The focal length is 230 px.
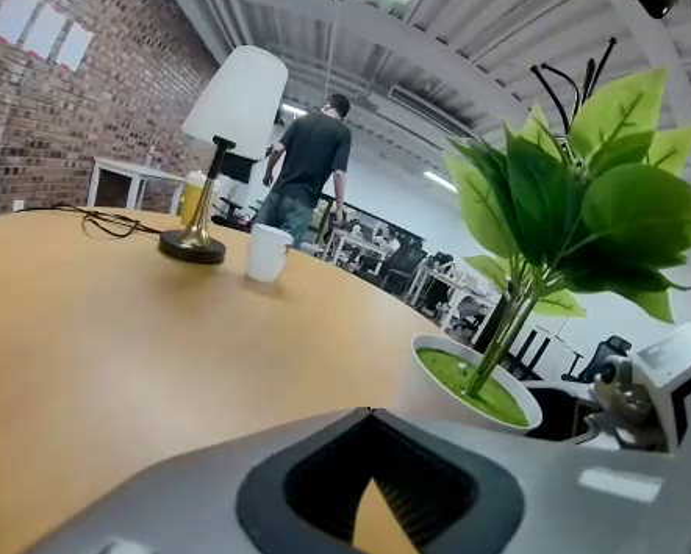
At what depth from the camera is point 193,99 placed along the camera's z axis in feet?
7.787

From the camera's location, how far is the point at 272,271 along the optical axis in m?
0.420

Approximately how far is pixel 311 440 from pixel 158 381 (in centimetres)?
15.1

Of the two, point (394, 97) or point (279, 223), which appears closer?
point (279, 223)

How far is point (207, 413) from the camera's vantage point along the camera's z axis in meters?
0.140

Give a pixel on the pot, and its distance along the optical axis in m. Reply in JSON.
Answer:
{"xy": [474, 382], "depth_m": 0.146}

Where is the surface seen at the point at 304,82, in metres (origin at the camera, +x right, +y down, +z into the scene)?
(-0.645, -2.842, 2.938)

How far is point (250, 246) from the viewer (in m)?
0.406

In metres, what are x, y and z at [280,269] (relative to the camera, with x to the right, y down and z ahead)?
(-0.120, -0.014, 0.433)

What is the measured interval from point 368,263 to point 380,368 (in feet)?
11.381

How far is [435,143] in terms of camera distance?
3.202m

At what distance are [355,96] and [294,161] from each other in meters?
2.211

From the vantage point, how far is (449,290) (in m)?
3.929

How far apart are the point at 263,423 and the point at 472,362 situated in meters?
0.179

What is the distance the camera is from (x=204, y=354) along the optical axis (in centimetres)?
19.5

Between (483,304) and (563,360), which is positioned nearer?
(563,360)

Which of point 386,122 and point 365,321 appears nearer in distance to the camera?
point 365,321

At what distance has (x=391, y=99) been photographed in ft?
8.425
